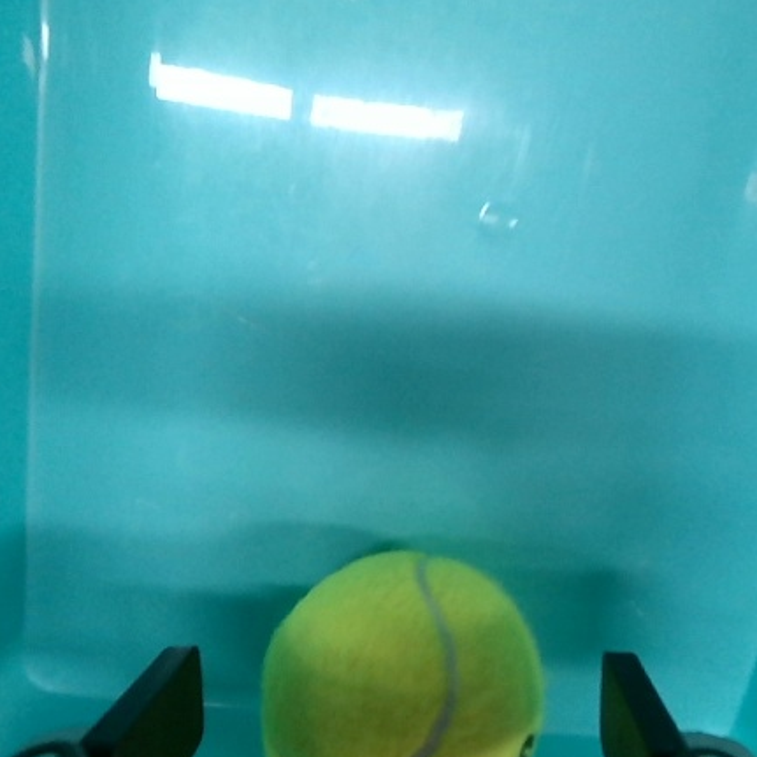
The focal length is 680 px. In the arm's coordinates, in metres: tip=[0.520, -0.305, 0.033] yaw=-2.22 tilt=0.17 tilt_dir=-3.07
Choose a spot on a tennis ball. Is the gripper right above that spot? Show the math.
Tennis ball: at (404, 691)
Spot straight below the gripper: (407, 668)
Error right in the picture ≈ -0.002 m
Error up in the picture ≈ 0.002 m
Picture right, in the arm's axes = (cos(yaw), sin(yaw)) = (cos(-2.22), sin(-2.22)) = (-0.605, -0.797)
Picture up, in the arm's axes = (-sin(yaw), cos(yaw)) = (0.797, -0.605)
Move = error right * picture right + error up * picture up = -0.002 * (-0.605, -0.797) + 0.002 * (0.797, -0.605) = (0.003, 0.000) m
Target = tip + move = (0.520, -0.305) + (0.003, 0.000) = (0.523, -0.305) m
Distance to move = sqrt(0.003^2 + 0.000^2) = 0.003 m
Lined up (within 0.02 m)? 0.003 < 0.02, so yes
